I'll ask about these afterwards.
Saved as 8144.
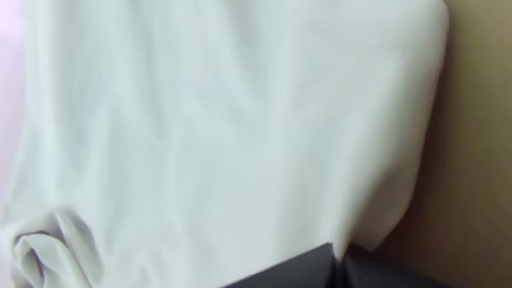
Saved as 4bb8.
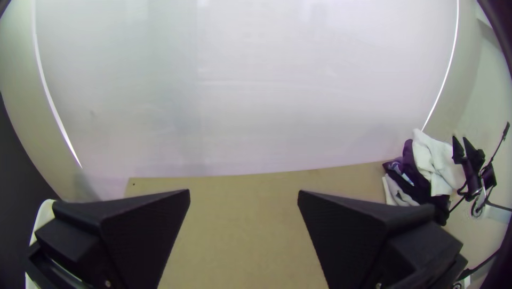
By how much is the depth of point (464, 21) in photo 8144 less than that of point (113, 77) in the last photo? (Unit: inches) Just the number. 10.5
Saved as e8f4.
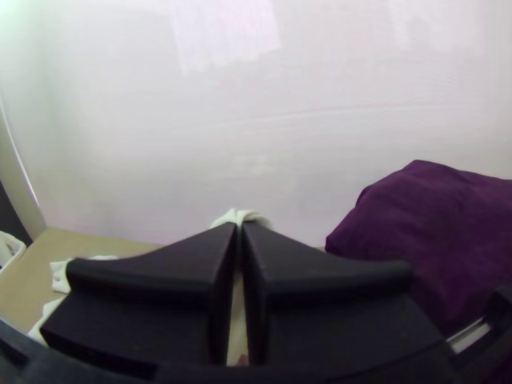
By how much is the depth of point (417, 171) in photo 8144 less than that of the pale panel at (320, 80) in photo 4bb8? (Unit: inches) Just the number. 14.5
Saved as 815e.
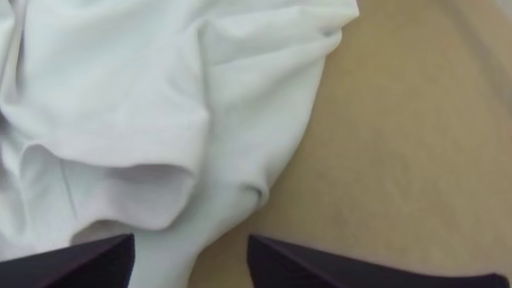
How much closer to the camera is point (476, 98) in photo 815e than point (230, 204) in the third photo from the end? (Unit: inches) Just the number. 4.6
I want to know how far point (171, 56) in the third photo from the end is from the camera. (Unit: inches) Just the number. 16.2
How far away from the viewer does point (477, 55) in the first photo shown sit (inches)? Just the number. 5.1
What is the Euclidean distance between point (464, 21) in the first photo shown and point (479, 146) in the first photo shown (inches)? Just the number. 2.2
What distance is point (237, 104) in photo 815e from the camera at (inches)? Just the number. 8.9
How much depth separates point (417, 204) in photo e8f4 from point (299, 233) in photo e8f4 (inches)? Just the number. 15.4
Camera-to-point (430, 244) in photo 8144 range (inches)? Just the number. 4.8
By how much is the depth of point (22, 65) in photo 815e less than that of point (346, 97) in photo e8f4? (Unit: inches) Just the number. 8.9
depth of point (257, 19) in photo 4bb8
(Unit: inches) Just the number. 14.8
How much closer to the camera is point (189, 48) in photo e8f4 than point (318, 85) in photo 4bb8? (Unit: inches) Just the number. 4.3
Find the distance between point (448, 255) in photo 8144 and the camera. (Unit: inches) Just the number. 4.5
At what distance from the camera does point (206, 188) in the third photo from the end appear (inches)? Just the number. 19.9
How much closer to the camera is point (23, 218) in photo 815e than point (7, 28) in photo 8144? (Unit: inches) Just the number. 15.2
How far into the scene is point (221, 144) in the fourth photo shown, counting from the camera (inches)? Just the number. 8.5
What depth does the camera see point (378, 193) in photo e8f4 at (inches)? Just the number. 8.7
